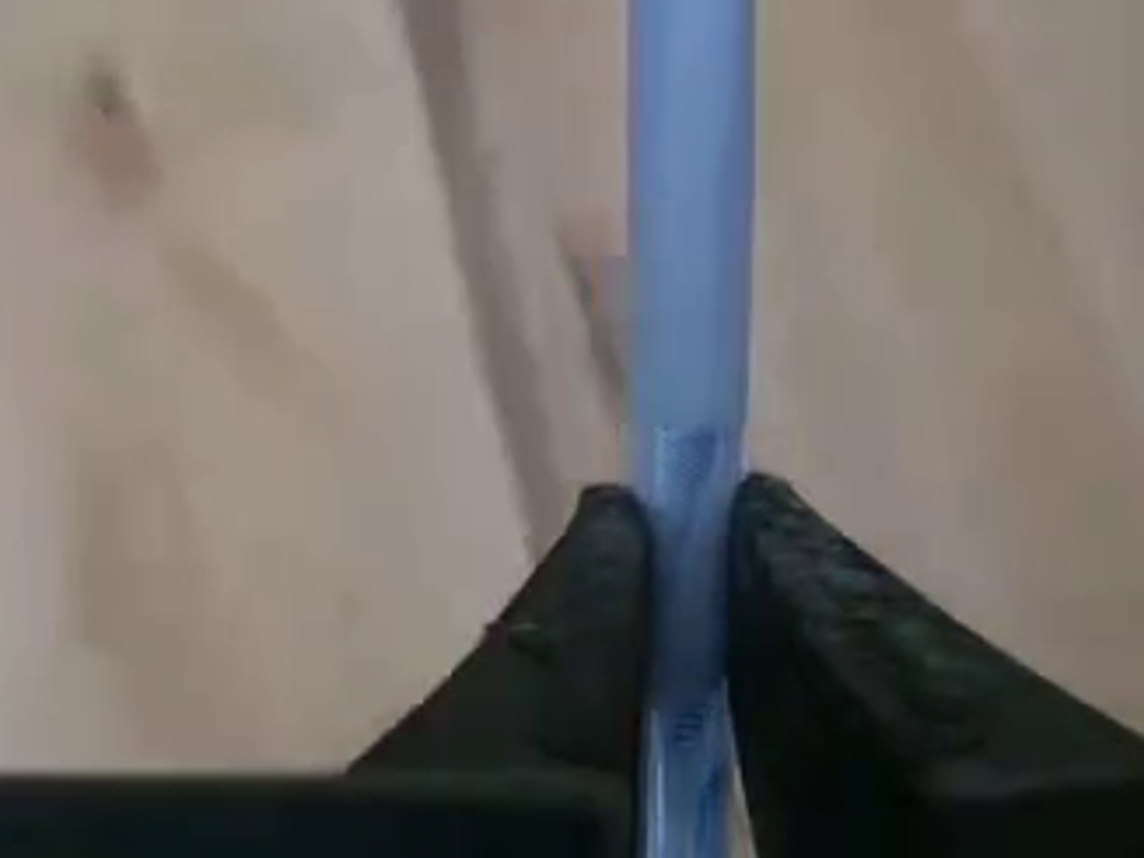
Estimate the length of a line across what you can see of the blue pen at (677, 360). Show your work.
True span ≈ 1.1 cm
Opposite edges: (627, 360), (746, 360)
Span in the image = 746 - 627 = 119 px
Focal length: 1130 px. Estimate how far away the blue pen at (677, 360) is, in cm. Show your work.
Distance = focal length × true span / span in the image = 1130 × 1.1 / 119 = 10.4 cm
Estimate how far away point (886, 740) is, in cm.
6.0
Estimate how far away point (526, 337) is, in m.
0.173
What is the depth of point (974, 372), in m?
0.165
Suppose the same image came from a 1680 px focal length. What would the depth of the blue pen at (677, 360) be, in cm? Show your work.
Distance = focal length × true span / span in the image = 1680 × 1.1 / 119 = 15.5 cm
